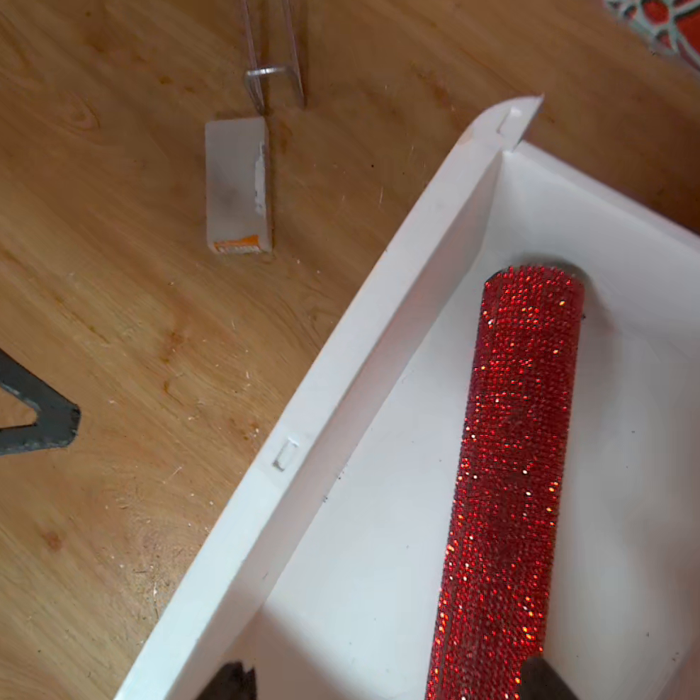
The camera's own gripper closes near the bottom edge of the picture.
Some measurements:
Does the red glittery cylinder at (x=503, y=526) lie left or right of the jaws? right
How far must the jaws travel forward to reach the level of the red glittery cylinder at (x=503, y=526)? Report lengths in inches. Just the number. 2.7
